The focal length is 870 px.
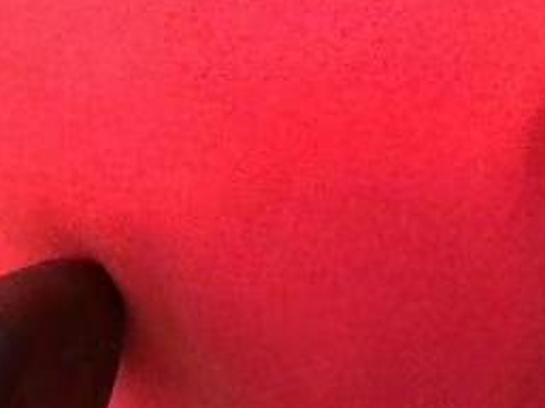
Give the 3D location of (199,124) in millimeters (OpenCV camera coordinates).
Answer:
(-7, -7, 84)

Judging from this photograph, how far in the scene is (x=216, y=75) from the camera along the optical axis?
8.2 centimetres

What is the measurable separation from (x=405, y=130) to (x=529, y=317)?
2.6cm

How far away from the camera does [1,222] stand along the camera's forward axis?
3.95 inches

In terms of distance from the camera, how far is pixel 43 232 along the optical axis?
0.097 meters

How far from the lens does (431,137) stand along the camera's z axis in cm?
8.1

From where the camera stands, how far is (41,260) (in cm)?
9.9

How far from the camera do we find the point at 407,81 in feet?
0.262

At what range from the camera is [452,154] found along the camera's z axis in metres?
0.082

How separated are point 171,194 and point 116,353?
1.9 centimetres

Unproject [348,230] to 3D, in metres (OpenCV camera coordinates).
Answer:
(0.008, 0.003, 0.085)

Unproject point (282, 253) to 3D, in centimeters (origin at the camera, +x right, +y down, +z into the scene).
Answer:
(0.1, 0.5, 8.7)

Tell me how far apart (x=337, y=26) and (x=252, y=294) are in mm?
28

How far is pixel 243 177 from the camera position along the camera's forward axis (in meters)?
0.084

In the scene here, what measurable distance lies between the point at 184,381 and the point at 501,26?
2.07 inches

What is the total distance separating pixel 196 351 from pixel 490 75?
0.142 ft

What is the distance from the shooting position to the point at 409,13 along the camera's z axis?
79mm

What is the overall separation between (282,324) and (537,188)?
30 millimetres
